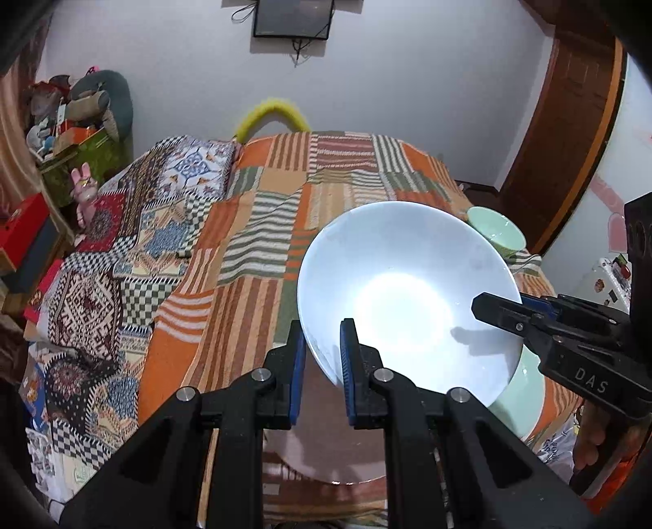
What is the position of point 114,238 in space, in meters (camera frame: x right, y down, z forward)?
(-0.601, -0.069, 0.517)

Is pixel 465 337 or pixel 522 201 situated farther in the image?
pixel 522 201

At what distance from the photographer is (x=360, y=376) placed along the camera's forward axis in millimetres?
80

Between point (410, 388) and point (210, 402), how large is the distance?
2.55 inches

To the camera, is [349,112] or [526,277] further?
[349,112]

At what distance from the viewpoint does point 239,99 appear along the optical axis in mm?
1152

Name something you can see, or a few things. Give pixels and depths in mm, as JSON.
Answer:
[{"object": "bed", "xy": [261, 243], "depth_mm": 404}, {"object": "plate", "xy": [321, 452], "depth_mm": 198}, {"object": "large bowl", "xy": [407, 301], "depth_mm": 168}, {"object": "pillow", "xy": [191, 171], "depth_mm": 573}]

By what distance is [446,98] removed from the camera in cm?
135.5

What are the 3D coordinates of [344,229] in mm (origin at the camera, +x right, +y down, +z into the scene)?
(10, -20, 151)

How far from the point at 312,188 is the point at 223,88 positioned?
3.633 feet

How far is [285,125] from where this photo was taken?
1.342 m

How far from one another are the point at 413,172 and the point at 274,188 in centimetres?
39.5

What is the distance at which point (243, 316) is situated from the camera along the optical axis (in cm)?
30.7

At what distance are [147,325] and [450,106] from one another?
6.749ft

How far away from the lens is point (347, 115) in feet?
4.528

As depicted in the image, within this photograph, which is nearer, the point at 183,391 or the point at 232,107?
the point at 183,391

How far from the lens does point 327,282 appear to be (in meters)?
0.142

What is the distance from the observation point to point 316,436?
8.26 inches
